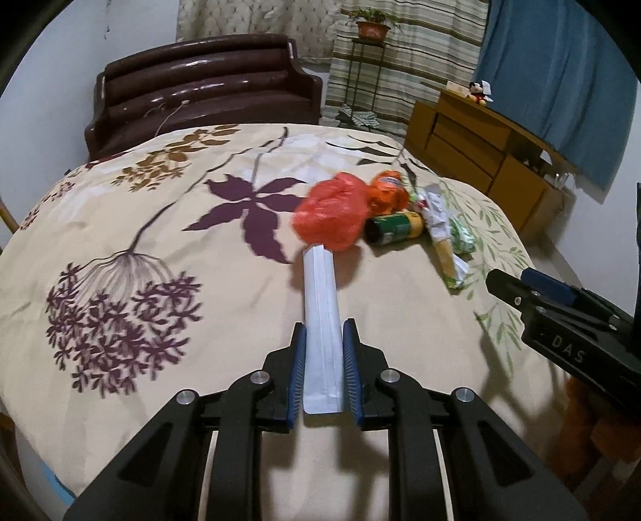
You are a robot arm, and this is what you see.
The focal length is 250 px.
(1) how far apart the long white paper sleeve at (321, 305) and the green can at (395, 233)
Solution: approx 98 mm
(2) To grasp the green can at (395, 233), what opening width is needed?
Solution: About 23 mm.
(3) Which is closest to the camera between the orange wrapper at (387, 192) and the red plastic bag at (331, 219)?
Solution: The red plastic bag, I think.
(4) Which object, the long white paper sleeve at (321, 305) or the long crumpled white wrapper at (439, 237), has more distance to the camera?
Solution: The long crumpled white wrapper is the farther one.
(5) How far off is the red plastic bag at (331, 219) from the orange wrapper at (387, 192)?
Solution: Around 82 mm, point to point.
